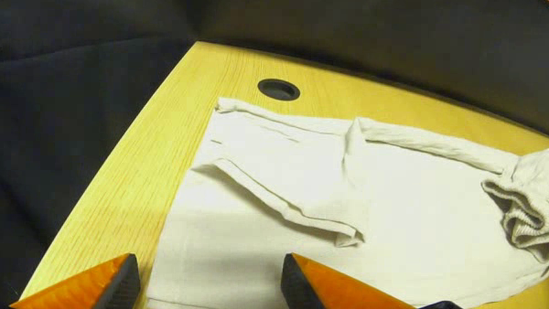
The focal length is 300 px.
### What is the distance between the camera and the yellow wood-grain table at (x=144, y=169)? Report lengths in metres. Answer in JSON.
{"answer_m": 0.196}

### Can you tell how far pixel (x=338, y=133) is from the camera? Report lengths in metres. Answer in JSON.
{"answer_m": 0.265}

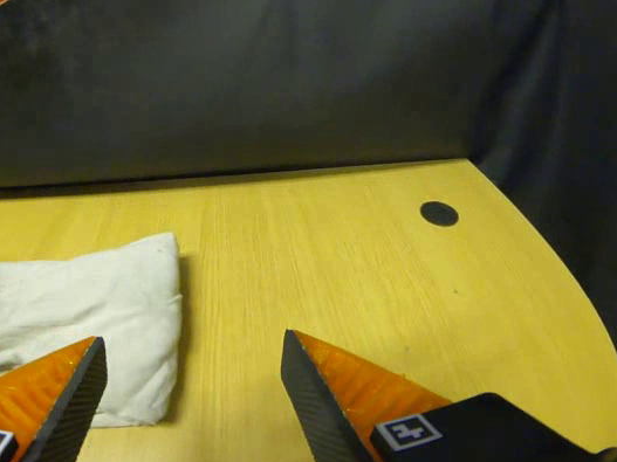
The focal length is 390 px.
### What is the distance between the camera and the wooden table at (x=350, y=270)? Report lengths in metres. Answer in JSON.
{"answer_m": 0.429}

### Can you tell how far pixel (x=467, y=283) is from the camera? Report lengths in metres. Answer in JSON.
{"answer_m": 0.413}

